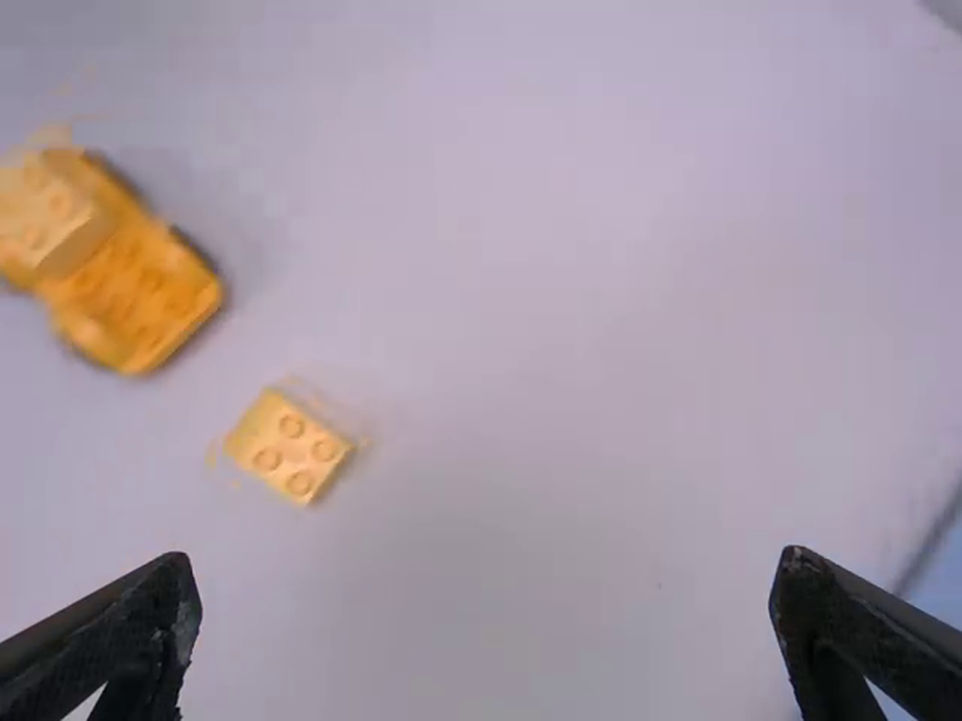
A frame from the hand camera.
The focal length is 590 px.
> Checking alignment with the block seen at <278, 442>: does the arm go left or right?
Pretty sure it's left.
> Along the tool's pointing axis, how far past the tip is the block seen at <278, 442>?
12.5 cm ahead.
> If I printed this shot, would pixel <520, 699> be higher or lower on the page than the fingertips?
Pixel <520, 699> is lower in the shot.
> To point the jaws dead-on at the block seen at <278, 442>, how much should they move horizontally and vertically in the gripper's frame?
Go 8.2 cm to the left and 5.5 cm down.
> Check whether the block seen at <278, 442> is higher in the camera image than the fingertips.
Yes.
